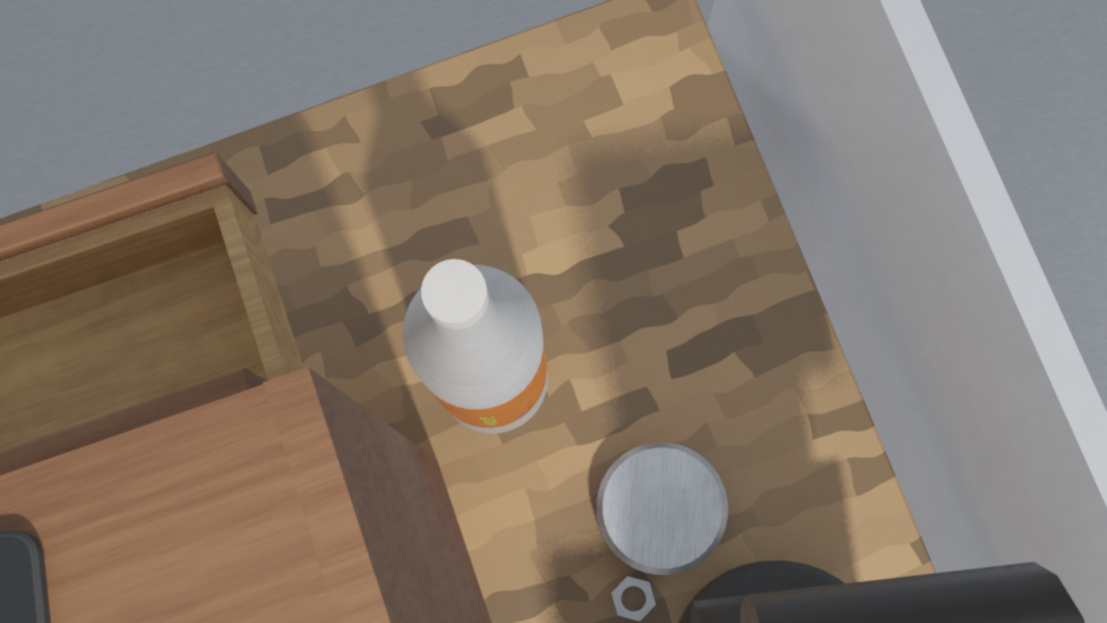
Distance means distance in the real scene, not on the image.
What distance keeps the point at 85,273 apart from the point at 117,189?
0.06m

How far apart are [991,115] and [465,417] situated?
39.48 inches

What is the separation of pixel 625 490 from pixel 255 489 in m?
0.44

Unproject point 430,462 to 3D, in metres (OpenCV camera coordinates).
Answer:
(-0.077, 0.095, 0.837)

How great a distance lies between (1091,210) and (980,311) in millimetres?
910

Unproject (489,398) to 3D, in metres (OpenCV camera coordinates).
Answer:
(-0.034, 0.047, 0.721)

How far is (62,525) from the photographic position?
45.3 cm

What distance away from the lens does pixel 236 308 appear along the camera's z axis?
639 mm

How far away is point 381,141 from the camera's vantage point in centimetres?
94.4

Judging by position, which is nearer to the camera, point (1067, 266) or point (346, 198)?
point (346, 198)

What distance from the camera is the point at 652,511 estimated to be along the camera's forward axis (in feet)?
2.82

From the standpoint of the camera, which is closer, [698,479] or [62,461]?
[62,461]

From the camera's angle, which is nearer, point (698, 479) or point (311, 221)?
point (698, 479)

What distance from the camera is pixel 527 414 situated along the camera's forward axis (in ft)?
2.87

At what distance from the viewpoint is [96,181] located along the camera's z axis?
1.58 m

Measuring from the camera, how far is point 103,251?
0.60 metres

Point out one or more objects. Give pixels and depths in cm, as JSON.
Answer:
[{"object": "can", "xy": [661, 508], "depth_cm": 86.0}]

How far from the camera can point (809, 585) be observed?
2.788ft
